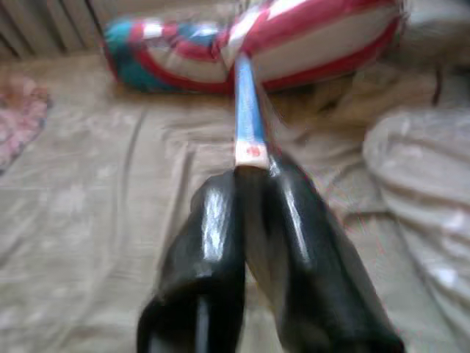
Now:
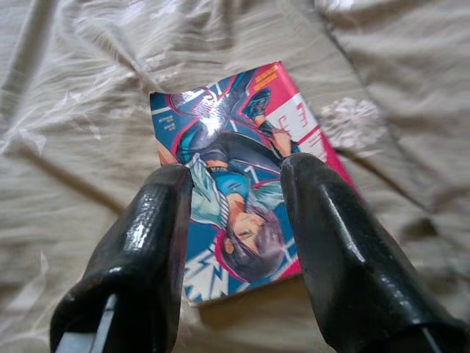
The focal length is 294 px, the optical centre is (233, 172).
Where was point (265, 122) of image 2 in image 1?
out of view
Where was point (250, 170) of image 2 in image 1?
out of view
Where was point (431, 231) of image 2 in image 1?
out of view
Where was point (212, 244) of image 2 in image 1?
out of view
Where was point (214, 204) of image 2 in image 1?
out of view
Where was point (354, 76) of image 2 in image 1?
[451, 337]
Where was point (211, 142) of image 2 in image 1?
out of view
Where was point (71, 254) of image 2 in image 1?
out of view
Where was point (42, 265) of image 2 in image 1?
out of view
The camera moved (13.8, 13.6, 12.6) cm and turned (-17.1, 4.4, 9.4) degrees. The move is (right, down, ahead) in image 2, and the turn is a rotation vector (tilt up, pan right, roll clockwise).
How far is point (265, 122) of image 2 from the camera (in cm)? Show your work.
Match in image 1: out of view, so can't triangulate
Depth ≈ 27.5 cm
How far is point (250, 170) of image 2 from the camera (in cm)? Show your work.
Match in image 1: out of view, so can't triangulate
Depth ≈ 25.0 cm
